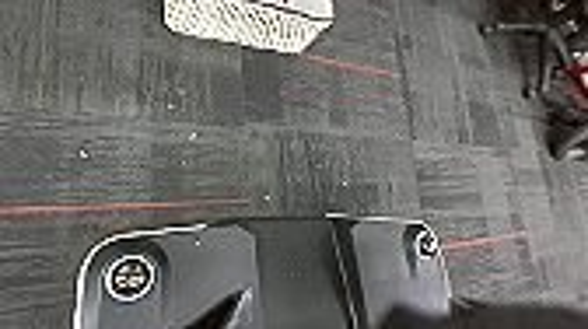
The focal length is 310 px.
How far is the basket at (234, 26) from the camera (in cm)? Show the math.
Actual span ≈ 41.7 cm
Endpoints: (166, 26), (330, 26)
Span in the image = 330 − 166 = 164 px
Depth = focal length × actual span / span in the image = 310 × 41.7 / 164 = 78.8 cm
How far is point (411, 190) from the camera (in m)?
1.079
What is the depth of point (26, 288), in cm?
56.0
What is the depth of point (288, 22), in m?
0.800
